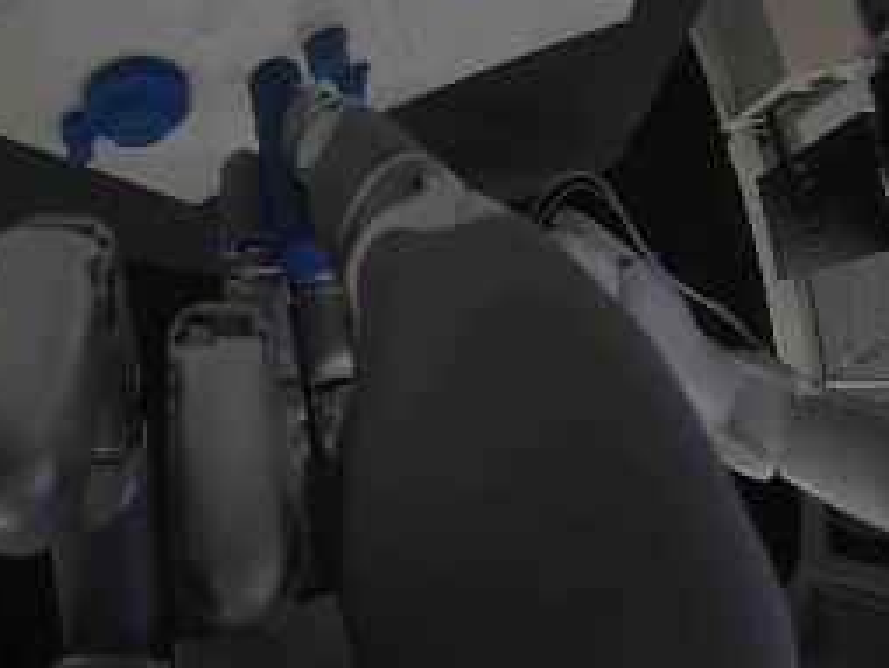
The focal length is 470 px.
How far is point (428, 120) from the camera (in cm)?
38.9
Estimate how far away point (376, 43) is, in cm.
25.8
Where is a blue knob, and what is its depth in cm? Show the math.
Pixel: (127, 106)
Endpoints: (136, 57), (136, 148)
Size in pixels = 148 - 57 = 91 px
Real size ≈ 4.4 cm
Depth = focal length · real size / size in pixels = 470 · 4.4 / 91 = 22.7 cm
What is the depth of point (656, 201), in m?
1.205
